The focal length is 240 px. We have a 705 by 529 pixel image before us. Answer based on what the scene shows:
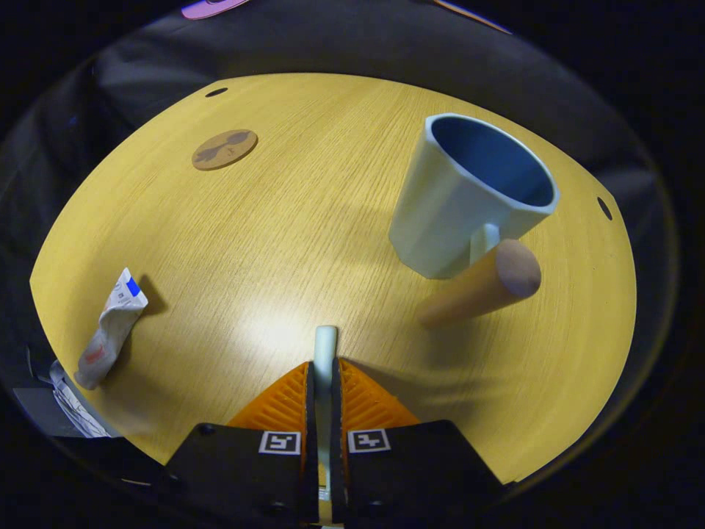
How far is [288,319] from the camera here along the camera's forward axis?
0.497 ft

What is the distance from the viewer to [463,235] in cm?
10.8

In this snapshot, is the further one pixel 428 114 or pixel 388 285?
pixel 428 114

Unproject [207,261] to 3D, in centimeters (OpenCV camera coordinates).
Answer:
(-11.6, -0.4, 16.4)

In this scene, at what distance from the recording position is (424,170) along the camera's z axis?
0.101 meters

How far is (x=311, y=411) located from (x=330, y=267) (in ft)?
0.364

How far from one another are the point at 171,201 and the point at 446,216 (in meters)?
0.254

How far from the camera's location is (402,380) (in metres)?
0.139

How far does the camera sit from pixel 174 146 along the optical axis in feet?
0.748

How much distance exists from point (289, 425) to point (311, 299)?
0.323ft

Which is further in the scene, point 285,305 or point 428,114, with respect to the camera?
point 428,114

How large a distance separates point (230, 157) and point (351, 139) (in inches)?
5.37

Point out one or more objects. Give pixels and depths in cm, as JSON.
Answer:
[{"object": "toothbrush", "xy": [325, 345], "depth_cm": 14.0}, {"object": "cup", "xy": [465, 198], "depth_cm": 8.9}, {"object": "round coaster", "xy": [225, 149], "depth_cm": 21.6}, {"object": "wooden handle", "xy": [484, 283], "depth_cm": 7.3}]

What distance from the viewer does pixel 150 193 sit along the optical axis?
19.1 centimetres

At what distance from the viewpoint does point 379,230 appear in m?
0.183

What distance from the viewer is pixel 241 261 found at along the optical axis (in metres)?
0.166

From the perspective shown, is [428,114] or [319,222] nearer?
[319,222]

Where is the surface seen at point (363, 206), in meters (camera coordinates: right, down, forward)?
(0.010, -0.055, 0.192)
